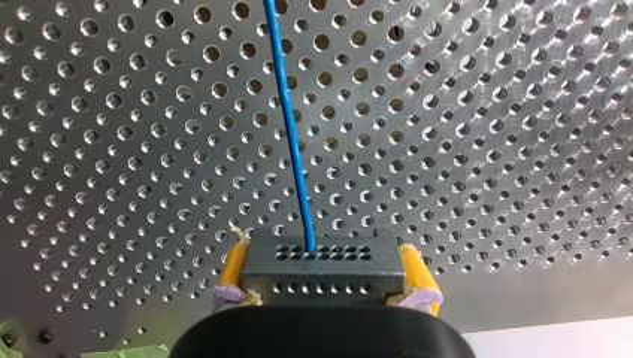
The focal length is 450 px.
Estimate the camera's range to the black connector located at 324,278. Use mm. Format: JSON
=> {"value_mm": 114}
camera to the perforated tabletop located at 484,112 distance pls
Use mm. Format: JSON
=> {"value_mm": 265}
Report the point-to-point distance between the perforated tabletop located at 484,112 and the black connector located at 324,278. Use mm. Format: JSON
=> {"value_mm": 191}
